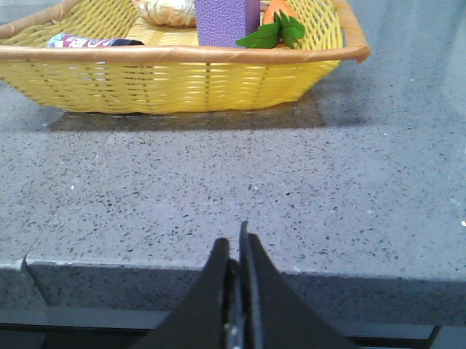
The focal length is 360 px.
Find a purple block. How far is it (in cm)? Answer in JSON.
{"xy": [226, 21], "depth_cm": 39.8}
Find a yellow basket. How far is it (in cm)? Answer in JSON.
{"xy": [154, 78], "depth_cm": 25.5}
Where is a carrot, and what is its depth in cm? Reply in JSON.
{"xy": [267, 17], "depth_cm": 39.9}
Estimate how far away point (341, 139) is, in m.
0.266
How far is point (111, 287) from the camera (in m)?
0.189
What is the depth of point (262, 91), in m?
0.272
